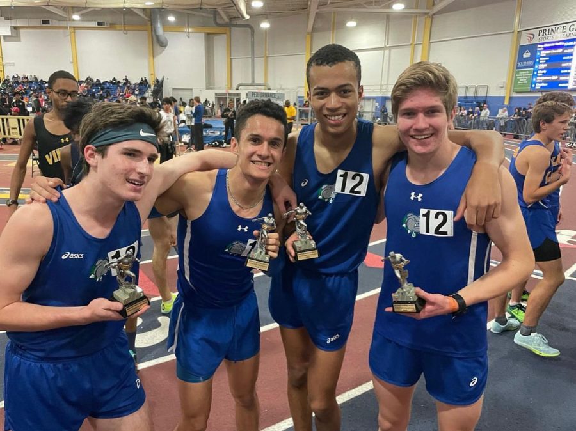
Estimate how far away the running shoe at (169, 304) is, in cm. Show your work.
Edge pixels: (171, 292), (163, 314)
Actual span across the view ≈ 28.6 cm
Span in pixels = sqrt((171 - 163)^2 + (314 - 292)^2) = 23 px
Focal length ≈ 410 px
Distance from the camera = focal length * actual span / span in pixels = 410 * 28.6 / 23 = 509.8 cm
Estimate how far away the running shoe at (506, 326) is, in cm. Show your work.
Edge pixels: (487, 328), (520, 323)
Actual span across the view ≈ 38.6 cm
Span in pixels = sqrt((520 - 487)^2 + (328 - 323)^2) = 33 px
Distance from the camera = focal length * actual span / span in pixels = 410 * 38.6 / 33 = 479.6 cm
